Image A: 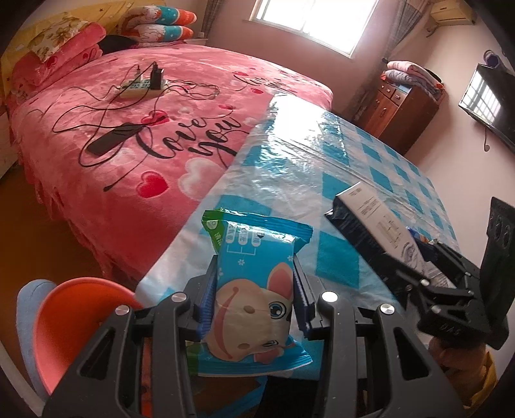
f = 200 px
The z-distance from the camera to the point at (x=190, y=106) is 501 mm.
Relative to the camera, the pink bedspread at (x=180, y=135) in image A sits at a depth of 403 mm.
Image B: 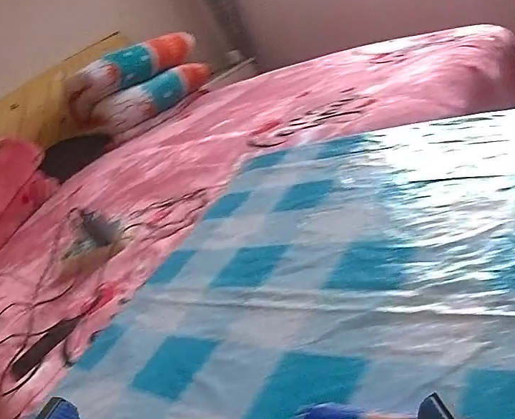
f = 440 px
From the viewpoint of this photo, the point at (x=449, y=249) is 280 mm away.
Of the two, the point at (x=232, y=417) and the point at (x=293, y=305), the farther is the point at (x=293, y=305).
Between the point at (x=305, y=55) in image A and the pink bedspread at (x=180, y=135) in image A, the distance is 2499 mm.
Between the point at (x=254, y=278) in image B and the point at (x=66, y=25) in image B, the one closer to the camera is the point at (x=254, y=278) in image B.
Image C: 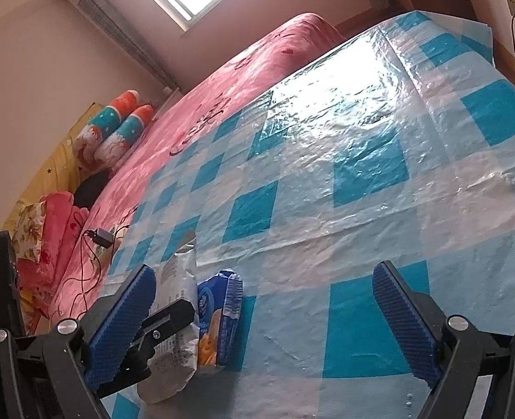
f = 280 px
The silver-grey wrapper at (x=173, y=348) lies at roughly 171 mm from the camera.
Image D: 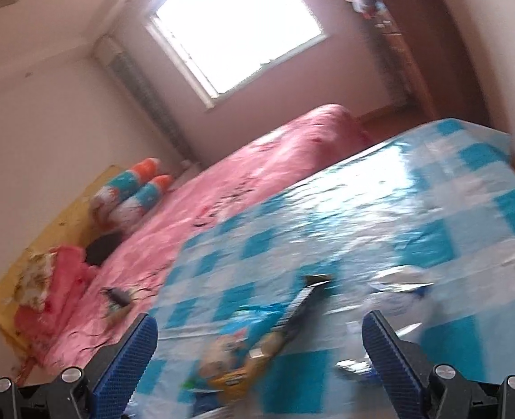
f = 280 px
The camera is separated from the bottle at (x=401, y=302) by 168 mm.
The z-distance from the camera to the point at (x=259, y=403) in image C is 138 mm.
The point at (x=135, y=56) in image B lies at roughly 2114 mm from the camera.
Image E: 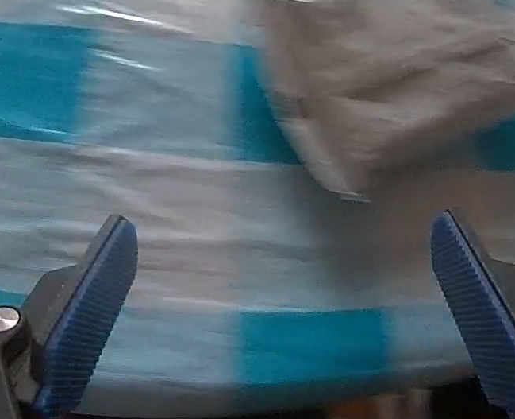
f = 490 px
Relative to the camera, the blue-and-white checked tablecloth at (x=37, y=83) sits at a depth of 178 mm.
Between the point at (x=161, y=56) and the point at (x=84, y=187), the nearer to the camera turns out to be the point at (x=84, y=187).
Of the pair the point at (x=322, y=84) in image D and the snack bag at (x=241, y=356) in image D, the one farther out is the point at (x=322, y=84) in image D.
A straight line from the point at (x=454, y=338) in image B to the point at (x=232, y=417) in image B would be 134 mm long.
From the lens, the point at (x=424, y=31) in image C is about 232 mm away.
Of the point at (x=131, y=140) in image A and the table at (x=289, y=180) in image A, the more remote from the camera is the point at (x=131, y=140) in image A.
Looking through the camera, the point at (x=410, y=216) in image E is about 191 mm away.
